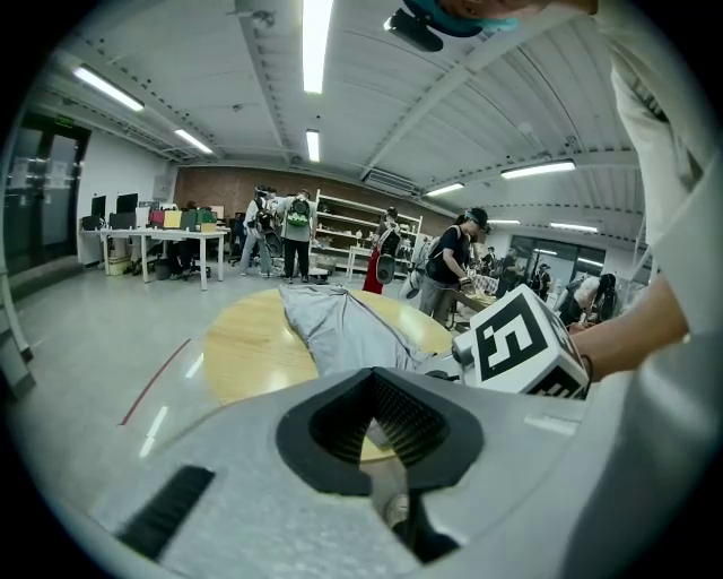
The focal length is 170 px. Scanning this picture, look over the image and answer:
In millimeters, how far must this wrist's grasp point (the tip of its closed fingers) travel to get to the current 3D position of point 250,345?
273

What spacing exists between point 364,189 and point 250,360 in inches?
206.41

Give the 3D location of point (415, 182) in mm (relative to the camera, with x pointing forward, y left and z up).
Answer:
(4296, -1313, 2894)

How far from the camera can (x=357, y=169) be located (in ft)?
13.51

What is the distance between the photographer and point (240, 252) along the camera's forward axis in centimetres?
329.9

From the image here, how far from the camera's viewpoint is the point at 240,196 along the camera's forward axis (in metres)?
3.70

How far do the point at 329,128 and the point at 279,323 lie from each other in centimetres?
363.2

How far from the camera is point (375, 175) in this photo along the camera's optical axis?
395.1 cm

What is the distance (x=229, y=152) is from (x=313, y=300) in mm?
5666

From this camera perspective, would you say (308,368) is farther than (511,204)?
No

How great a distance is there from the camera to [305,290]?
0.57m

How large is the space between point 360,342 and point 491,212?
6166 millimetres

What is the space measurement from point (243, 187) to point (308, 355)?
549.1cm

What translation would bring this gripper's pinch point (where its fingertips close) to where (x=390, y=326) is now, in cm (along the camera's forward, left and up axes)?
(31.8, -4.8, -5.0)

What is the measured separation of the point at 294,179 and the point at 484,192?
5.09 meters

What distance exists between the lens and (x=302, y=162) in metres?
3.92

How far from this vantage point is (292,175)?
398.7cm

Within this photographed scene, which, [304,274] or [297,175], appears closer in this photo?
[304,274]

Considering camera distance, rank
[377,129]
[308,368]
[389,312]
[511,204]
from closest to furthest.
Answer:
[308,368]
[389,312]
[377,129]
[511,204]

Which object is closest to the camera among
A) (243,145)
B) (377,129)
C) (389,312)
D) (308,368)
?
(308,368)

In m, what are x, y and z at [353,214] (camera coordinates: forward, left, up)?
(4.601, 0.429, 2.013)

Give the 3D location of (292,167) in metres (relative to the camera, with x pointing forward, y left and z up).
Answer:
(3.894, 2.075, 3.208)

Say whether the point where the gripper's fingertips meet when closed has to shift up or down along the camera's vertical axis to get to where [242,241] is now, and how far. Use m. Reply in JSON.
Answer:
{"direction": "up", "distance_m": 0.994}

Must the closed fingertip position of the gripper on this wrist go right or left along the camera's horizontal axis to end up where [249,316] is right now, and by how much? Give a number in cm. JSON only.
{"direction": "left", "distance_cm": 28.5}

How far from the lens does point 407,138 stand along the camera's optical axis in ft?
7.97

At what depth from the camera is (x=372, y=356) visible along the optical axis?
0.32 meters
